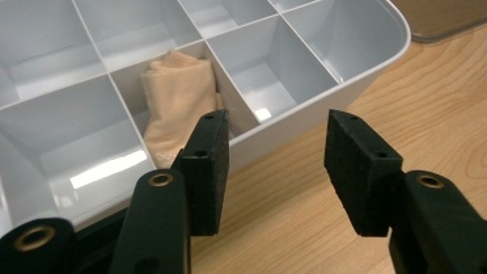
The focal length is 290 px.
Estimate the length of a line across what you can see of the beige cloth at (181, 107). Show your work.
Actual span ~ 4.4 cm
Opposite edges: (149, 109), (216, 106)
Span in the image = sqrt((216 - 149)**2 + (109 - 106)**2) = 67 px
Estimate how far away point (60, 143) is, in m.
0.187
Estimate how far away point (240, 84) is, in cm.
23.7
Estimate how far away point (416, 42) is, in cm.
30.1
